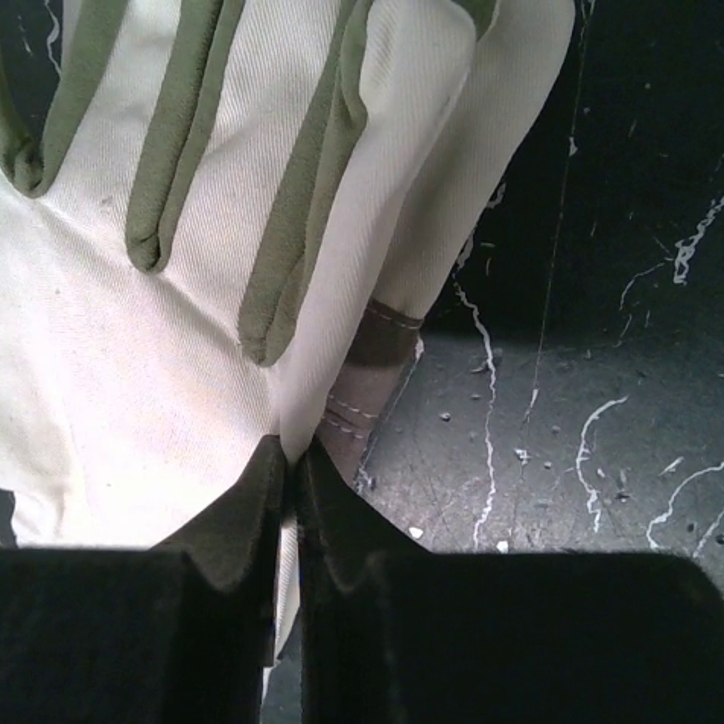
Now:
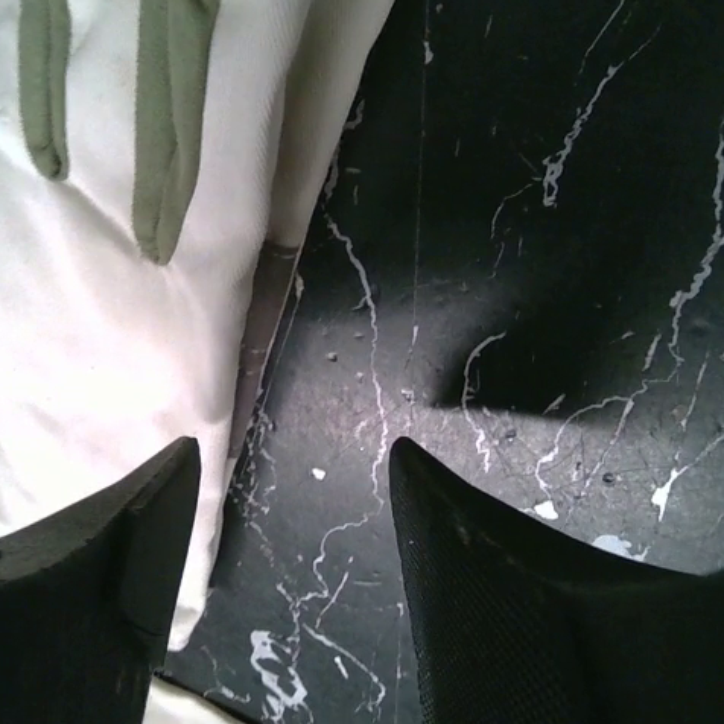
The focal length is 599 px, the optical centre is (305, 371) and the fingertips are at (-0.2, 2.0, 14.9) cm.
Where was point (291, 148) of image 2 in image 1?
[429, 230]
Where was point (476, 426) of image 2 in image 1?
[589, 487]
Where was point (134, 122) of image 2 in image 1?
[264, 224]
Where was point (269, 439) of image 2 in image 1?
[367, 496]
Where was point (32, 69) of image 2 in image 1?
[155, 165]
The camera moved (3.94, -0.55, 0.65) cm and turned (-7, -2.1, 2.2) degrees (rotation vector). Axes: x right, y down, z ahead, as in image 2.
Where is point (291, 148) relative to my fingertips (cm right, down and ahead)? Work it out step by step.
Match in image 1: (429, 230)
Lens distortion: small
Corrected for the turn = (429, 230) rotated by (7, 2.1, -2.2) degrees = (450, 143)
Shift in x = 450 − 291 = 159 px
Pixels from centre = 450 − 305 = 145 px
Depth = (focal length × move right − pixels from centre × move ahead) ÷ shift = (599 × 3.94 − 145 × 0.65) ÷ 159 = (2360.06 − 94.25) ÷ 159 = 2265.81 ÷ 159 = 14.3 cm
Right of the camera = (x − centre x) × depth ÷ focal length = (291 − 305) × 14.3 ÷ 599 = -0.3 cm
Down from the camera = (y − centre y) × depth ÷ focal length = (148 − 371) × 14.3 ÷ 599 = -5.3 cm
From the fingertips = (right, down, depth) − fingertips = (-0.3, -5.3, 14.3) − (-0.2, 2.0, 14.9) = (-0.1, -7.3, -0.6) cm
Is that point where the fingertips would close? no
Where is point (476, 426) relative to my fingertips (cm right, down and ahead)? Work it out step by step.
Match in image 1: (589, 487)
Lens distortion: small
Corrected for the turn = (589, 487) rotated by (7, 2.1, -2.2) degrees = (615, 403)
Shift in x = 615 − 476 = 139 px
Pixels from centre = 615 − 305 = 310 px
Depth = (focal length × move right − pixels from centre × move ahead) ÷ shift = (599 × 3.94 − 310 × 0.65) ÷ 139 = (2360.06 − 201.5) ÷ 139 = 2158.56 ÷ 139 = 15.5 cm
Right of the camera = (x − centre x) × depth ÷ focal length = (476 − 305) × 15.5 ÷ 599 = 4.4 cm
Down from the camera = (y − centre y) × depth ÷ focal length = (426 − 371) × 15.5 ÷ 599 = 1.4 cm
From the fingertips = (right, down, depth) − fingertips = (4.4, 1.4, 15.5) − (-0.2, 2.0, 14.9) = (4.6, -0.6, 0.6) cm
Is that point where the fingertips would close? maybe
